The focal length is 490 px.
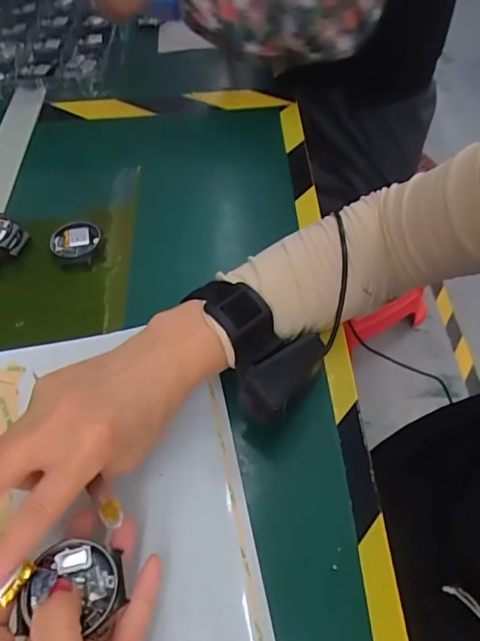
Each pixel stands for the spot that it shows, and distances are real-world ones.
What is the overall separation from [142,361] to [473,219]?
8.18 inches

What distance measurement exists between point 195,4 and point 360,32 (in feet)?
0.591

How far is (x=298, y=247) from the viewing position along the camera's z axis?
13.57 inches

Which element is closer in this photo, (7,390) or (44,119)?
(7,390)

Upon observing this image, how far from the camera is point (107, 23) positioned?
616 mm

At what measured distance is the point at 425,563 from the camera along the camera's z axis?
16.83 inches

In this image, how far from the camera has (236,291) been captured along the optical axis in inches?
12.38

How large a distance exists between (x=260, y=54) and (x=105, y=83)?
186 mm

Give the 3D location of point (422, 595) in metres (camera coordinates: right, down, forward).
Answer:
(0.155, 0.233, 0.412)

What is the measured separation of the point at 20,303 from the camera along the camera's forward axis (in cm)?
42.6

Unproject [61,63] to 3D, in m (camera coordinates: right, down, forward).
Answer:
(-0.228, -0.329, 0.622)

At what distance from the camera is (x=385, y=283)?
352mm

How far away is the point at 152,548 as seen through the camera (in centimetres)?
28.8

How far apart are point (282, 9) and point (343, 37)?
7.5 cm

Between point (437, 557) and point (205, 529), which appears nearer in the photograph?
point (205, 529)

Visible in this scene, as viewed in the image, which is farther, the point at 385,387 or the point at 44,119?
the point at 385,387

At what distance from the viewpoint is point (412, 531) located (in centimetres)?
44.3

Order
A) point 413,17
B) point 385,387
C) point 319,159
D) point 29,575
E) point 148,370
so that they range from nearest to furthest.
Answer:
point 29,575 < point 148,370 < point 413,17 < point 319,159 < point 385,387

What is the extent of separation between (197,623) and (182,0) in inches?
21.64

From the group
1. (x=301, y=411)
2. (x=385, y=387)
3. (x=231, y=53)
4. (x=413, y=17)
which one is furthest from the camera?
(x=385, y=387)

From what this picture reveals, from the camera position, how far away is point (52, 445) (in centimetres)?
24.1

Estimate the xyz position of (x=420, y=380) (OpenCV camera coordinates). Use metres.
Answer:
(0.427, 0.142, 1.149)

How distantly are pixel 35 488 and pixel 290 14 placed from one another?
0.533 meters
